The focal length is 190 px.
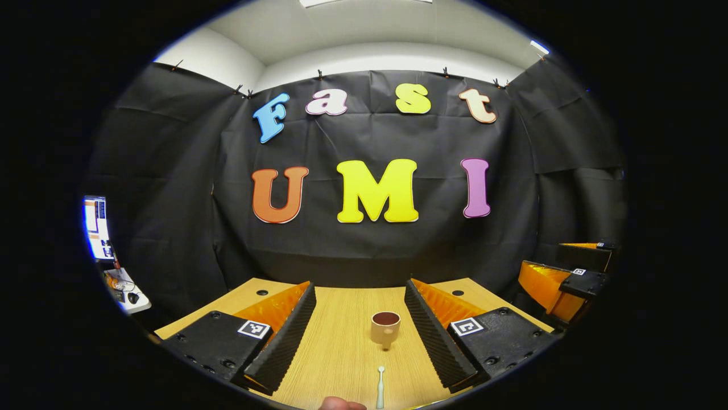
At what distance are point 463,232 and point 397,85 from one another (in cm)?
92.1

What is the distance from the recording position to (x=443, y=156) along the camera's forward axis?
2.445ft

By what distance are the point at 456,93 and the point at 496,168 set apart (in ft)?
1.819

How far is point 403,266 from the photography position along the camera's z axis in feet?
2.287

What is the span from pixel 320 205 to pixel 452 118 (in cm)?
82.2

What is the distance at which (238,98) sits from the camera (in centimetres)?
82.9

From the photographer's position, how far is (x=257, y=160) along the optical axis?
80.1 centimetres

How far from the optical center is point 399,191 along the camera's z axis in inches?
29.09

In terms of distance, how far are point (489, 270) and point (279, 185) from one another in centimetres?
108.0

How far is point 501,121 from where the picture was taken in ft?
2.109

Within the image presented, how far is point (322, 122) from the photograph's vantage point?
2.513 feet

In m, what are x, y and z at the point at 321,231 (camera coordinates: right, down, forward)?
(-0.166, 0.101, 0.722)

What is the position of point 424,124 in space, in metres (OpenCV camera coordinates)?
(0.295, -0.460, 0.751)

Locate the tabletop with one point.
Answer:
[341, 353]

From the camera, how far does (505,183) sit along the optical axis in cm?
65.7
